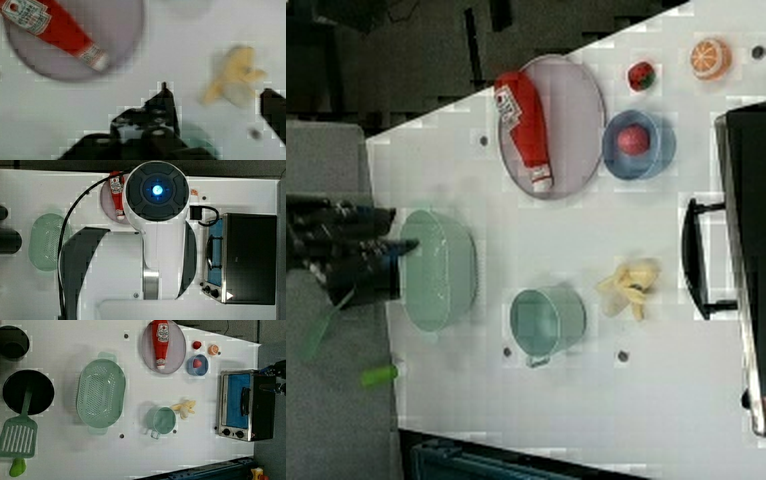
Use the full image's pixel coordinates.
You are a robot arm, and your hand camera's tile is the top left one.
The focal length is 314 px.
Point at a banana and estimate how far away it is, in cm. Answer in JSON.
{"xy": [235, 77], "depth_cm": 59.2}
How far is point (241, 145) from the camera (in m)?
0.592
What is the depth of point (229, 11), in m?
0.594
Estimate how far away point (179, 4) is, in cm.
59.2
